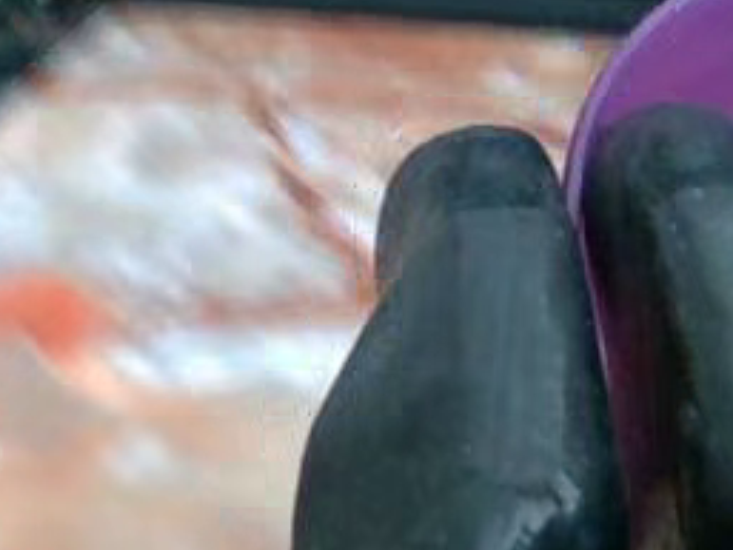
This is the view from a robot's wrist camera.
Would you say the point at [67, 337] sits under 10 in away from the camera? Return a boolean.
False

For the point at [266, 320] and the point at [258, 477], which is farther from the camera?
Farther: the point at [266, 320]

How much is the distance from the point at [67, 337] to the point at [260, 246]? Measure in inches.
roughly 3.7 in

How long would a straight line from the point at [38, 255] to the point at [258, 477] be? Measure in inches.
Just about 6.4 in.

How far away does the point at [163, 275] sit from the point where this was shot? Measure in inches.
Approximately 17.5 in.

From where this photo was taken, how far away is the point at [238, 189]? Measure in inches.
It's roughly 20.3 in from the lens.

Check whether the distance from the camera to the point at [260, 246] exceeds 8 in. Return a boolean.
True

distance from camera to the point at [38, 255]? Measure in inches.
I'd estimate 17.9 in.

